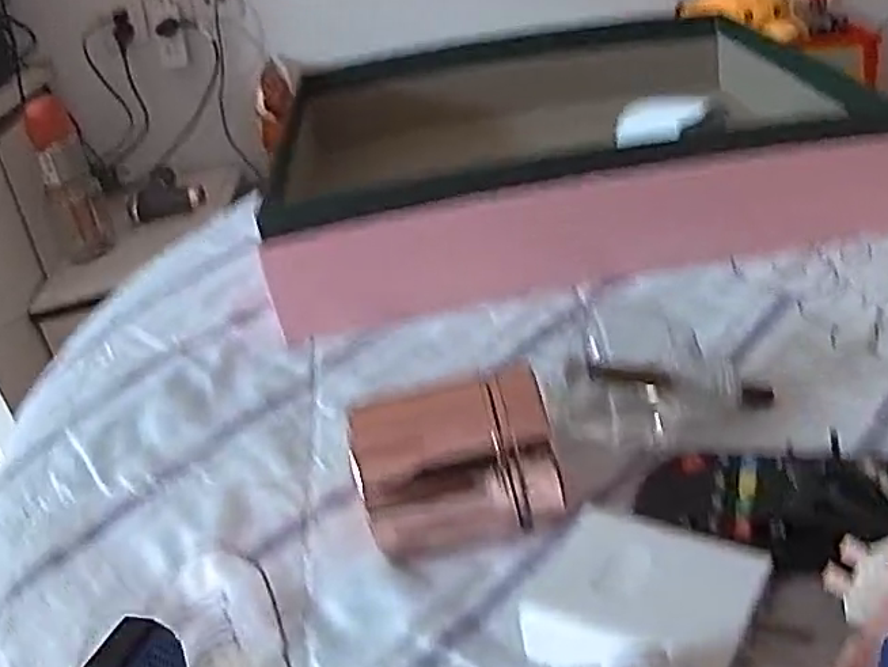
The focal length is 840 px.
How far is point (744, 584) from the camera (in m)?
0.185
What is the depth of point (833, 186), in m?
0.340
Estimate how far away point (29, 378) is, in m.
1.067
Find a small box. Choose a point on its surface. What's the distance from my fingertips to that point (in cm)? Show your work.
Where the fingertips would meet: pixel (523, 601), depth ≈ 13.1 cm
Small box: pixel (630, 588), depth ≈ 18.8 cm
Ahead = object depth - fingertip depth = 18.8 - 13.1 = 5.7 cm
Right of the fingertips ≈ 2.5 cm
Down from the fingertips ≈ 1.3 cm
Distance = sqrt(ahead^2 + right^2 + down^2) = sqrt(5.7^2 + 2.5^2 + 1.3^2) = 6.4 cm
